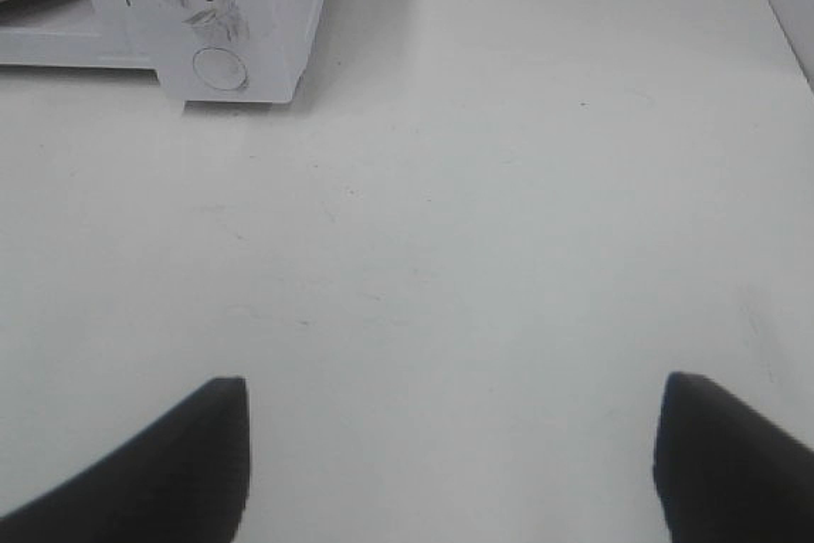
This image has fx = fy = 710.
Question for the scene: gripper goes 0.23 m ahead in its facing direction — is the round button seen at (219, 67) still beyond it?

yes

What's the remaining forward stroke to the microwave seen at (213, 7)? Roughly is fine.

I'd say 0.37 m.

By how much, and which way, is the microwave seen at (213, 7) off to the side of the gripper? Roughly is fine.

0.14 m to the left, approximately.

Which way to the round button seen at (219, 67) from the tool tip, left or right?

It's left for the round button seen at (219, 67).

